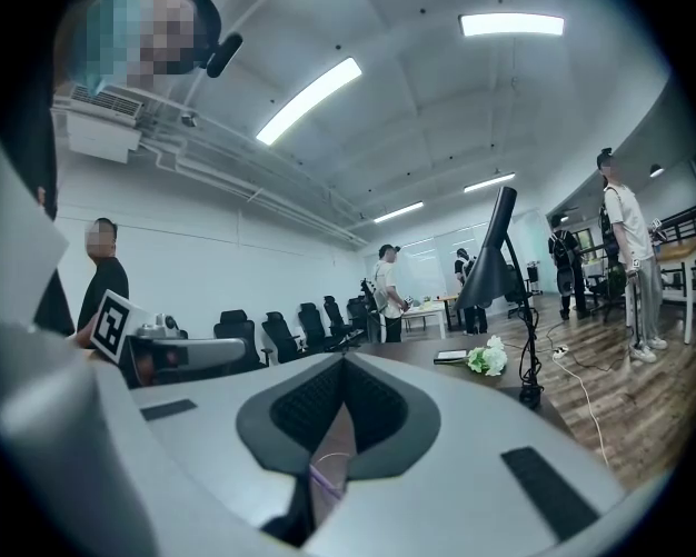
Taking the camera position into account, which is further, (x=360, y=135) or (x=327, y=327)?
(x=327, y=327)

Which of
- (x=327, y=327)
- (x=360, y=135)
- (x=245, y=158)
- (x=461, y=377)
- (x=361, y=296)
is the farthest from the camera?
(x=361, y=296)

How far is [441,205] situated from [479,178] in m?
1.294

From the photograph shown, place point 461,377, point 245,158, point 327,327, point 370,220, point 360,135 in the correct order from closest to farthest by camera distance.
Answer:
point 461,377 < point 245,158 < point 360,135 < point 327,327 < point 370,220

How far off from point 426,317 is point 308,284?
10.110 ft

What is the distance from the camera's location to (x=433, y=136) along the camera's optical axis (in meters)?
2.384

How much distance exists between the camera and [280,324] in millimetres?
2514

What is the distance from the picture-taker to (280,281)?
2847 mm

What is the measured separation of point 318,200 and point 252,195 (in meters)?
1.856

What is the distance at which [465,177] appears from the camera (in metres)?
3.393

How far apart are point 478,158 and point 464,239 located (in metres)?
2.001

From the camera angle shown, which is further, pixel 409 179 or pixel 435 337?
pixel 409 179

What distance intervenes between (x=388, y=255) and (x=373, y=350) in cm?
134.6

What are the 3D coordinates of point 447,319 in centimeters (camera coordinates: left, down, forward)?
(-223.6, 93.7, 340.9)

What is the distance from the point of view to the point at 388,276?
1.924m

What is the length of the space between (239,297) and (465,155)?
5.274 m

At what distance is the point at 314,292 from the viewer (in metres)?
3.449

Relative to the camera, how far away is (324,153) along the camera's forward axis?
2655 mm

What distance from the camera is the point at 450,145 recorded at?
2.574 metres

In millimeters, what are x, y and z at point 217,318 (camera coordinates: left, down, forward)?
(1733, 540, 1882)

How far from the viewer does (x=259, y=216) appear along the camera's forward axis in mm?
2685

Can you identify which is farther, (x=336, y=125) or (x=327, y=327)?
(x=327, y=327)

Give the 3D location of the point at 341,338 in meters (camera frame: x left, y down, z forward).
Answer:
(0.117, 1.148, 3.109)
